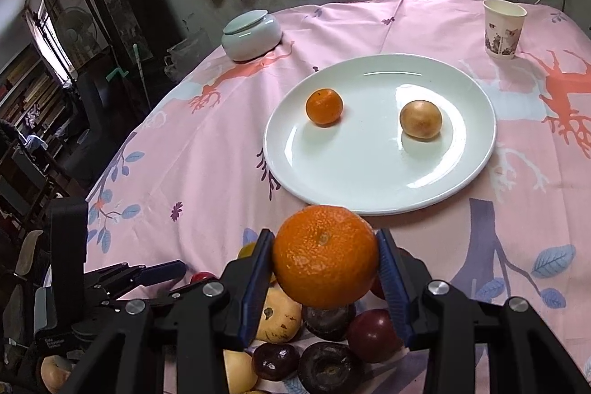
**Question:** In this image, which is closer: the lidded pale green jar or the paper cup?
**Answer:** the paper cup

**Question:** I need the width of the tan round fruit. A rough figure will do.
**Answer:** 46 mm

**Question:** How far away does the white plate sit from the point where this was shot? A rough figure will do.
**Answer:** 242 mm

**Question:** need distance the white plate at pixel x=466, y=160 to the tan round fruit at pixel x=420, y=119
A rough figure will do.
**Answer:** 63 mm

